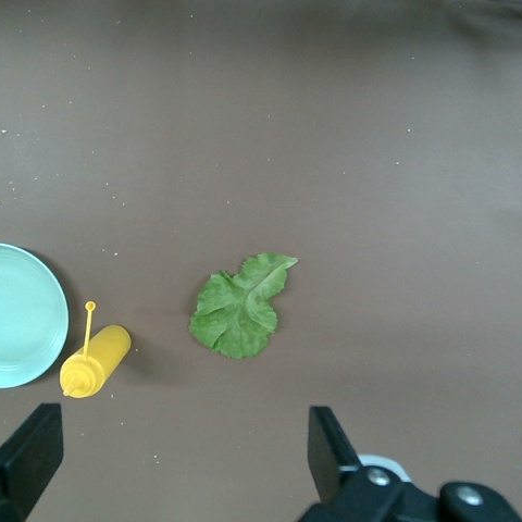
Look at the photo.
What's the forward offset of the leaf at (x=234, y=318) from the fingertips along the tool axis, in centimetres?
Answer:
It's 40.7 cm.
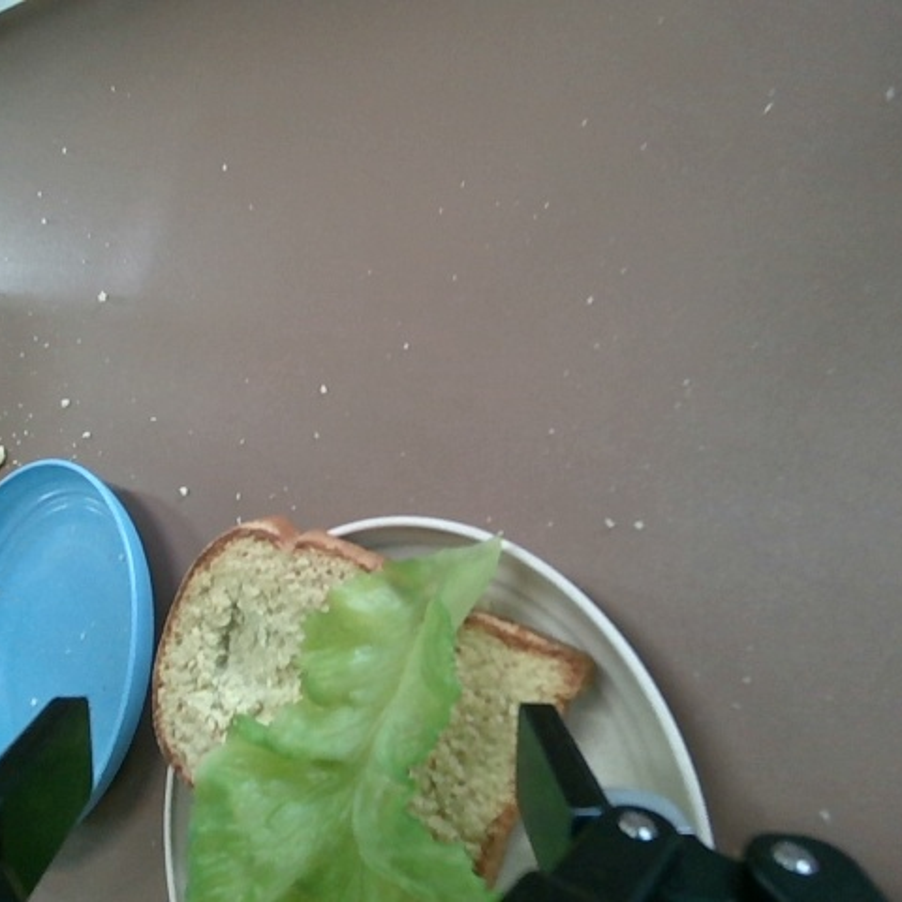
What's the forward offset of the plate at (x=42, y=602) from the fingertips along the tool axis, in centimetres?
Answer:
It's 23.9 cm.
